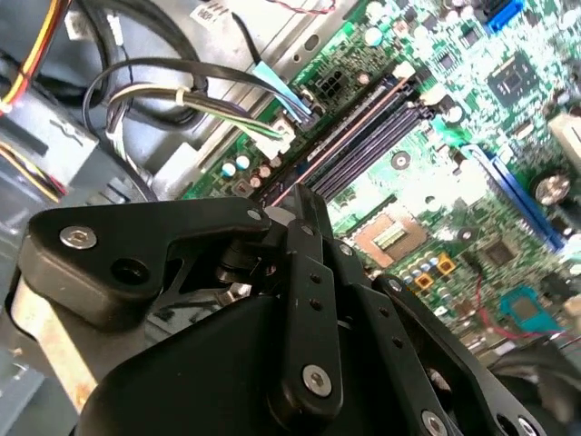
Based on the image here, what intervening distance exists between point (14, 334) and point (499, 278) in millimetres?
287

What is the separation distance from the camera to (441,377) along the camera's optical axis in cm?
9.5

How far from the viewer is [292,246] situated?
110 mm

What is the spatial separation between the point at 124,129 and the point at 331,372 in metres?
0.212

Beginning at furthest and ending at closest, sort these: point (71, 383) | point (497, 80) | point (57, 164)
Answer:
point (497, 80) → point (57, 164) → point (71, 383)

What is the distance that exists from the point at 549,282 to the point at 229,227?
0.265 meters

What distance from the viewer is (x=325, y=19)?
0.634ft

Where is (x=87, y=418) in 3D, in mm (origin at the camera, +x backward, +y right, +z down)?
(-49, -28, 28)

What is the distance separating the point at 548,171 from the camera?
0.726 ft

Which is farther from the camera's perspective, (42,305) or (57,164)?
(57,164)

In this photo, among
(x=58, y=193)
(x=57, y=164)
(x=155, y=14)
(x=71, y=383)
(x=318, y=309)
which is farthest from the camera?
(x=58, y=193)

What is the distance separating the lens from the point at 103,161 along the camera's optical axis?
21.3 centimetres

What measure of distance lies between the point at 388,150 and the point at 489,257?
0.115 m

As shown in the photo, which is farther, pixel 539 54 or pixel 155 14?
pixel 539 54

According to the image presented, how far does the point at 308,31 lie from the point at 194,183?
0.114 meters

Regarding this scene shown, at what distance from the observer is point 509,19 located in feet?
0.581

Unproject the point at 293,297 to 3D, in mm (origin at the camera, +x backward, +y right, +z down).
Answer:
(-80, 1, 18)

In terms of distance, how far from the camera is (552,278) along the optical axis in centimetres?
26.0

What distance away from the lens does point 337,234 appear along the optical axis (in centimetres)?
24.6

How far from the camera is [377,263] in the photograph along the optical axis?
0.840ft

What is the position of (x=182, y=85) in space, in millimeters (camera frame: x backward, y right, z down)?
(-213, -64, -78)

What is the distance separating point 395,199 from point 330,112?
0.070m

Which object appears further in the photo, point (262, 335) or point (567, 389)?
point (567, 389)
